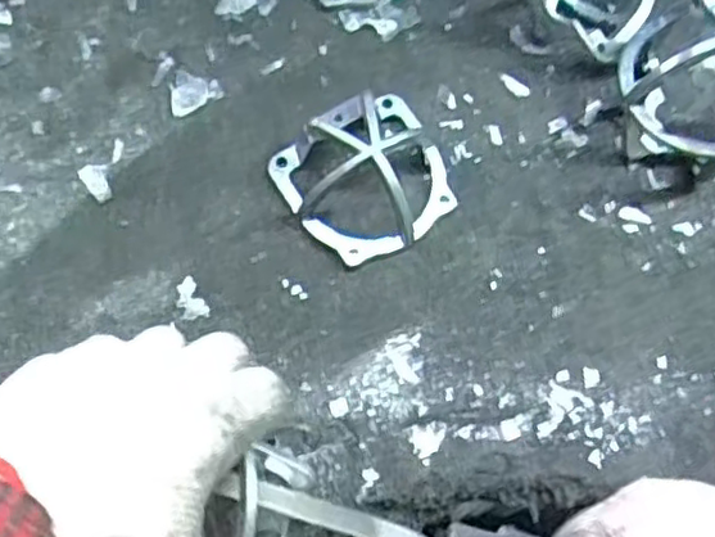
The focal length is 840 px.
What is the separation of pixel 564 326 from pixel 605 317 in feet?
0.071

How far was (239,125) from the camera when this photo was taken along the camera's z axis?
446 millimetres

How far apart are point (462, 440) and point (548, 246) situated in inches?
4.35

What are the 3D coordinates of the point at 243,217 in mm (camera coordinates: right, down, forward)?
(-59, -26, 430)

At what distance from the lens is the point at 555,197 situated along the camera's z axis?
442mm

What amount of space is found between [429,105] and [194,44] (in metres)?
0.135

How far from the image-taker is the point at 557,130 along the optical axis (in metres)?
0.455

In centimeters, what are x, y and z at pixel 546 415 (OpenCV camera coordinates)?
(9.2, 7.2, 41.1)

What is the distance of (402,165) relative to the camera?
44.2cm

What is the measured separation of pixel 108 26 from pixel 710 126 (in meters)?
0.321

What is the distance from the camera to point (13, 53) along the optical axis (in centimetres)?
45.2

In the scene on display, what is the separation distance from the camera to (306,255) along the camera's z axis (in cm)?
43.0

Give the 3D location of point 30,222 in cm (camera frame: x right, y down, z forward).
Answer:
(-16.6, -2.3, 41.8)

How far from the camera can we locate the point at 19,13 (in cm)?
46.4

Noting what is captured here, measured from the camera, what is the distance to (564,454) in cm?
40.5

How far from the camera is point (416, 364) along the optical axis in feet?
1.364

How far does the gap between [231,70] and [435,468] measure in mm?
238

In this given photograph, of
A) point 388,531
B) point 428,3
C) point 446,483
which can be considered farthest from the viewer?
point 428,3

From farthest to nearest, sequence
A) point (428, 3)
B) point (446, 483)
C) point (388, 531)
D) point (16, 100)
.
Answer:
point (428, 3)
point (16, 100)
point (446, 483)
point (388, 531)

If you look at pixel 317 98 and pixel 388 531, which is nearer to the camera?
pixel 388 531

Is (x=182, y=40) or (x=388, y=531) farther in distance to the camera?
(x=182, y=40)

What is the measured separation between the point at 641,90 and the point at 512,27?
0.095 meters

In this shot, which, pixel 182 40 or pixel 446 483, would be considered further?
pixel 182 40
